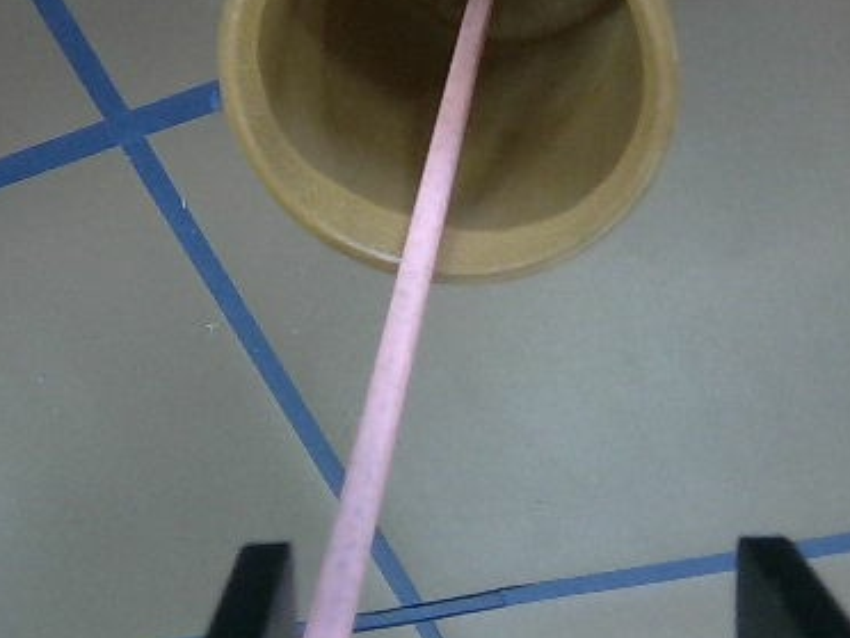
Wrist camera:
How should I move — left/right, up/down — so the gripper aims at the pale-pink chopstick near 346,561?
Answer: 0.026 metres to the left, 0.002 metres up
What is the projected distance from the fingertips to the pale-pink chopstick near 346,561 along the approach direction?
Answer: 0.008 metres
